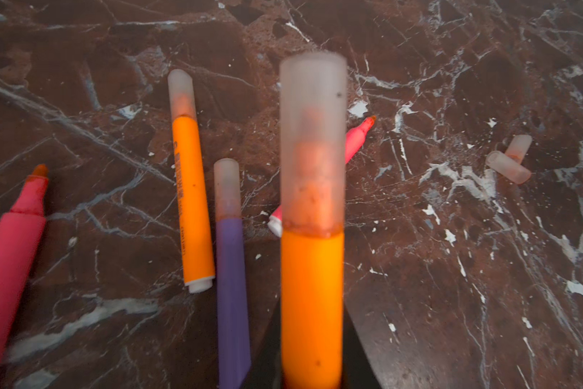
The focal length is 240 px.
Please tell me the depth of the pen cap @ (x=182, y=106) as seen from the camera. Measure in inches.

6.3 inches

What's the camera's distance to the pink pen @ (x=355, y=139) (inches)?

7.3 inches

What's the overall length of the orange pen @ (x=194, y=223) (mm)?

134 millimetres

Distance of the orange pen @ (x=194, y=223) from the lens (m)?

0.136 metres

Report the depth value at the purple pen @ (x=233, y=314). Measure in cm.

12.7 centimetres

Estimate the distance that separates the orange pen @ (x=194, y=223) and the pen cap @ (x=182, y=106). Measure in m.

0.074 metres

